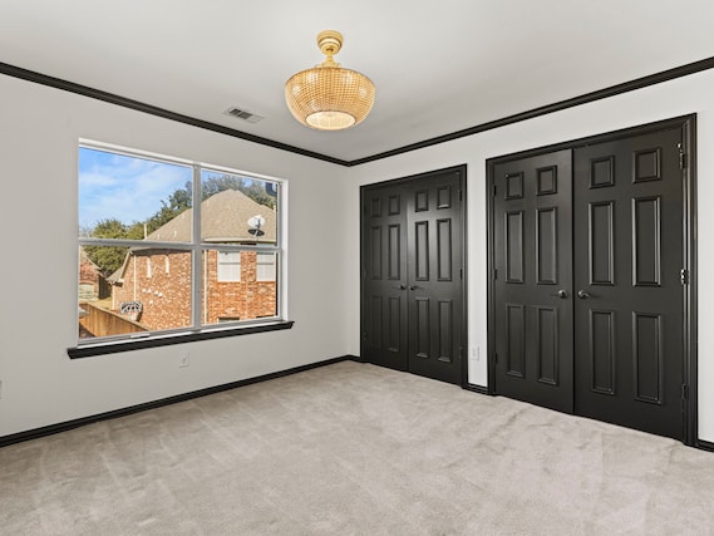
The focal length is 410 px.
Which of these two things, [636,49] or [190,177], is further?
[190,177]

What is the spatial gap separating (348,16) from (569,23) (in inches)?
48.0

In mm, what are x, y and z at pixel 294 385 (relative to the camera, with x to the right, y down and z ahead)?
(-628, 1176, 4052)

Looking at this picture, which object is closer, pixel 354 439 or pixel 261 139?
pixel 354 439

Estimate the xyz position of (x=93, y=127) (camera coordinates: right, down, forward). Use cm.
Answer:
(-201, -107, 308)

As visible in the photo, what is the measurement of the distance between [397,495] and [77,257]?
2.77 metres

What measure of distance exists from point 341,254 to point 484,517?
11.7ft

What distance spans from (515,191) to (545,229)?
45 centimetres

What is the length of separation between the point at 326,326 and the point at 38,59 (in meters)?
3.55

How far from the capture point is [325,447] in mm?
2696

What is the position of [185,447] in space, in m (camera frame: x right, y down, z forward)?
(-1.14, 1.18, 2.67)

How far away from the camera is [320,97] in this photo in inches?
82.8

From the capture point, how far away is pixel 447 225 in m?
4.20

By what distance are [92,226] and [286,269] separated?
74.1 inches

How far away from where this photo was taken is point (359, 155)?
16.0 ft

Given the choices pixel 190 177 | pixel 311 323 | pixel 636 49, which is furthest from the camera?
pixel 311 323

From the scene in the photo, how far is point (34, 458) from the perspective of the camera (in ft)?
8.17

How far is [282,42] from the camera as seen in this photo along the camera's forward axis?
2.43m

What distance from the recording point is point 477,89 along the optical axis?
3.09 m

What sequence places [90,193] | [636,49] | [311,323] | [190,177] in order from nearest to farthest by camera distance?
[636,49], [90,193], [190,177], [311,323]

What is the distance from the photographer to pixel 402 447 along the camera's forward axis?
2695 millimetres

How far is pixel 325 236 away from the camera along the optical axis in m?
4.92
